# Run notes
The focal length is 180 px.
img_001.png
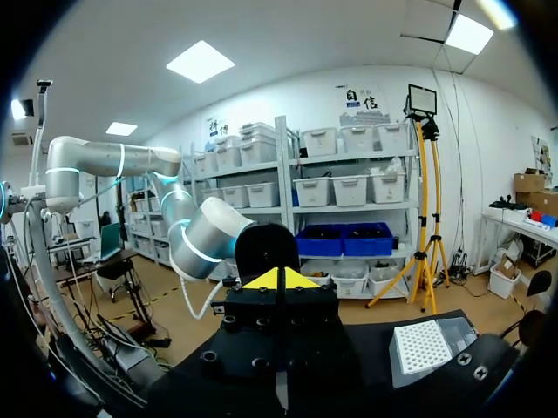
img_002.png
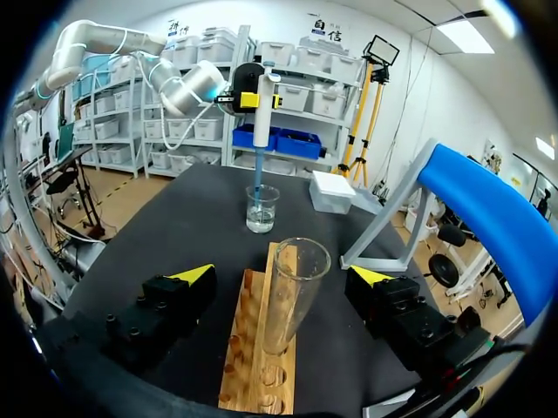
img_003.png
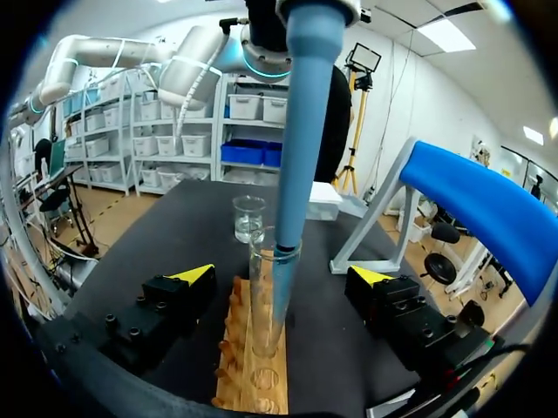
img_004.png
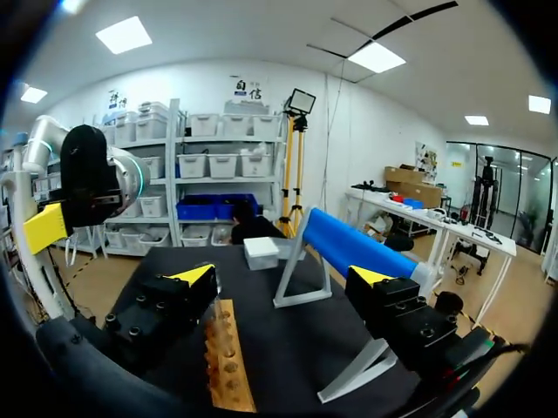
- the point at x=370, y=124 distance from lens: 2.8 meters
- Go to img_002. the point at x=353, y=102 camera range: 1.7 meters
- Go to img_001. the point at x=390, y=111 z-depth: 1.6 meters
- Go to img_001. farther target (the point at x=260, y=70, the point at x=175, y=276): The point at x=175, y=276
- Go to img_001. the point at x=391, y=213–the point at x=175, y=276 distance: 3.0 meters
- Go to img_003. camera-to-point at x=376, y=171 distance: 2.3 meters
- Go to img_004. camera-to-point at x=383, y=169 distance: 3.0 meters
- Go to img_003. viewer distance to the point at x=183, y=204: 0.5 meters
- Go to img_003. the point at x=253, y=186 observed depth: 0.7 meters
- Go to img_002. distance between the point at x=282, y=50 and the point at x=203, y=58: 0.8 meters
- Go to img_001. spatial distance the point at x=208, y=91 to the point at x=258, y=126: 1.3 meters
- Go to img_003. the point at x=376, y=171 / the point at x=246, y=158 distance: 1.8 meters
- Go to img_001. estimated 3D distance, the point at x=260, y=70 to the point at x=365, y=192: 1.9 meters
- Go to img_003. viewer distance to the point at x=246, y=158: 1.7 meters
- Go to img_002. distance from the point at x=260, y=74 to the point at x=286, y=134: 1.8 meters
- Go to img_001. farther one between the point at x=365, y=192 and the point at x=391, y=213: The point at x=391, y=213
